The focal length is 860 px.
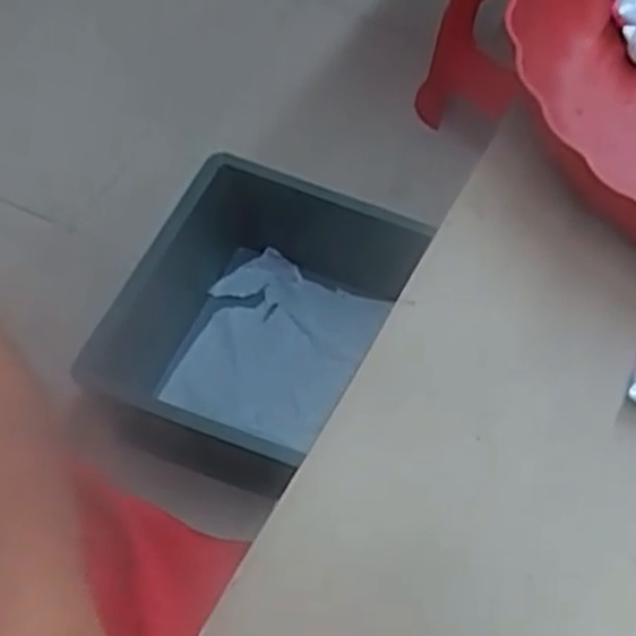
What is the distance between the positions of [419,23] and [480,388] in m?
1.147

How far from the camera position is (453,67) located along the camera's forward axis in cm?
135.5

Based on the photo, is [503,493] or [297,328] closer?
[503,493]

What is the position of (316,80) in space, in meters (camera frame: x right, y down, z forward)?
(0.009, -0.416, 1.635)

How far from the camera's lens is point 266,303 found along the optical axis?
123.1cm

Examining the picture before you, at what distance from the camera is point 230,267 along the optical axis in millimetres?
1261

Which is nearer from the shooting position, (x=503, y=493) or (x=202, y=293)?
(x=503, y=493)

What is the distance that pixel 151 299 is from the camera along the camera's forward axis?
131.2 centimetres

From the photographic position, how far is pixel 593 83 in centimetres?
45.1

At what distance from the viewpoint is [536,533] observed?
32.5 centimetres

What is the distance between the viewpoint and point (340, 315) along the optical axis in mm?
1210

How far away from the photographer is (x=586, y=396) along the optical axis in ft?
1.144

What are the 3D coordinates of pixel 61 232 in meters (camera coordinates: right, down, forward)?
(-0.354, -0.113, 1.345)

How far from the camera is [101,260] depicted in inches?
52.18

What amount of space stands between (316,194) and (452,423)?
830 millimetres

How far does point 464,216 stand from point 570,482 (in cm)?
13.1

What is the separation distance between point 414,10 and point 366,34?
15.1 cm

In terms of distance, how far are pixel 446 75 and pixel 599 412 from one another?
3.640ft

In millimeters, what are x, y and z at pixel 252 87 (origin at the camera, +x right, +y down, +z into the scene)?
(-111, -434, 1781)

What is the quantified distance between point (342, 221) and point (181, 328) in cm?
30.5
